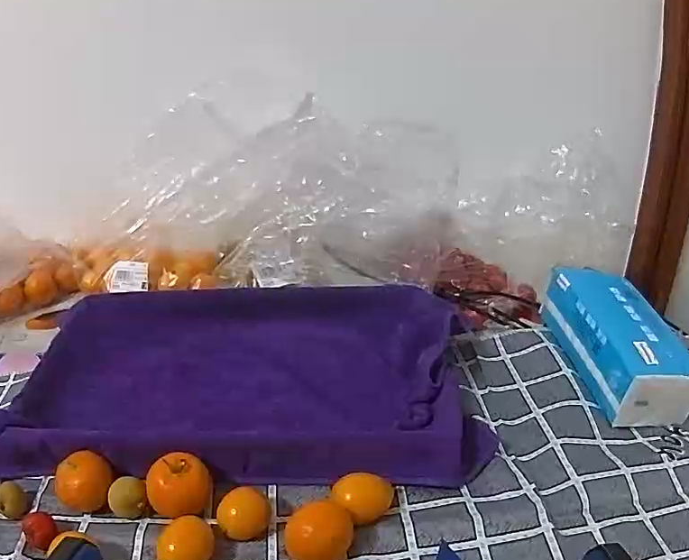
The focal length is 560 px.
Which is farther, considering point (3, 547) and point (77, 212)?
point (77, 212)

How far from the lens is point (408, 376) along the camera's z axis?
43.5 cm

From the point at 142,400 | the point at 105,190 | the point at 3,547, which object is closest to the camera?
the point at 3,547

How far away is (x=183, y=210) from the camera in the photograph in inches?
22.64

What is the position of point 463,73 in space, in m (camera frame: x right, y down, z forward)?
(0.135, -0.243, 0.603)

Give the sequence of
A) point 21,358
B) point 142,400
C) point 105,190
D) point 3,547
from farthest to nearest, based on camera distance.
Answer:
point 105,190 > point 21,358 > point 142,400 > point 3,547

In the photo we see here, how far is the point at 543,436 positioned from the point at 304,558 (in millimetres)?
201

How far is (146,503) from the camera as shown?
1.032 feet

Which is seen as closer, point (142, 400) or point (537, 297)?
point (142, 400)

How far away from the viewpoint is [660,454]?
35.2cm

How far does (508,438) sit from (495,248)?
26.0cm

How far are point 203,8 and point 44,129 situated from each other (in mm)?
234

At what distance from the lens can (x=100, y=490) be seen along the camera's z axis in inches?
12.26

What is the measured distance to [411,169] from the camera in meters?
0.46

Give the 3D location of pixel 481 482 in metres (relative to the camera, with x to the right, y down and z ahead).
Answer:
(0.091, 0.132, 0.343)

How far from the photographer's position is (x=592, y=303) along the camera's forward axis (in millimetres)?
439

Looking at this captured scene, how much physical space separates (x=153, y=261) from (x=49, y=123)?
0.759 feet

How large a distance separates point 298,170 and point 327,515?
34.2 centimetres

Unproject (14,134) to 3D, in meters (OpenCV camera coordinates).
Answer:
(-0.398, -0.197, 0.584)

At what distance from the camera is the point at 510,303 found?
541mm

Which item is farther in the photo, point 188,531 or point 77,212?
point 77,212

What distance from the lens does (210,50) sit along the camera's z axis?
0.57 meters

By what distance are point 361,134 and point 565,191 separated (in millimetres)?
265
